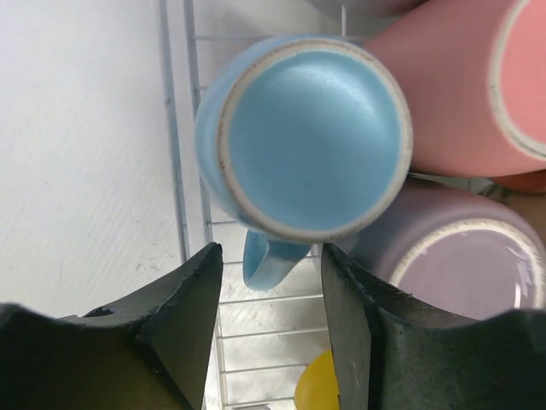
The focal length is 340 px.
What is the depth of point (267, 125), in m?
0.10
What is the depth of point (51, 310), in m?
0.25
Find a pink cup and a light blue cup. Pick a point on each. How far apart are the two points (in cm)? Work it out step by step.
Pink cup: pixel (465, 60), depth ≈ 10.2 cm
Light blue cup: pixel (304, 140), depth ≈ 9.8 cm
Gap across the image ≈ 5.6 cm
Depth gap = 10.2 - 9.8 = 0.4 cm
Straight-line distance = √(gap across the image² + depth gap²) = √(5.6² + 0.4²) = 5.6 cm
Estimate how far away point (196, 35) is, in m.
0.22
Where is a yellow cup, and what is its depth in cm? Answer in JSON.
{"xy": [317, 392], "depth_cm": 21.9}
